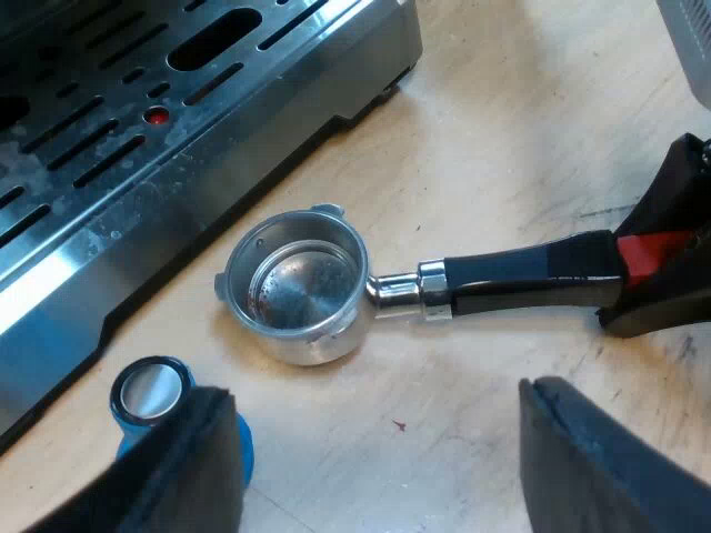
between the blue tamper @ (151, 394) and the metal holder @ (297, 284) which is further from camera
=> the metal holder
between the point at (447, 395) and the point at (498, 116) which is further from camera
=> the point at (498, 116)
between the point at (378, 340) and the point at (302, 173) which is further from camera
=> the point at (302, 173)
between the point at (684, 421) and the point at (138, 453) which is further from camera
=> the point at (684, 421)
How far into the scene is the point at (214, 123), counting from the camera?
=> 293mm
